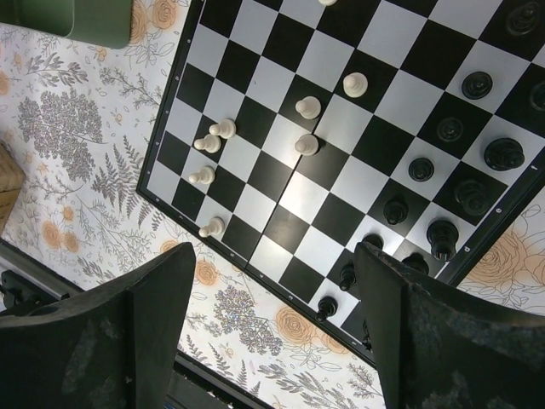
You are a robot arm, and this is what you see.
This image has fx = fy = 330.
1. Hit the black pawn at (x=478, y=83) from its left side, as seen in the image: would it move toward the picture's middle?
No.
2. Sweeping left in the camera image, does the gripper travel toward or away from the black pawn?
Away from.
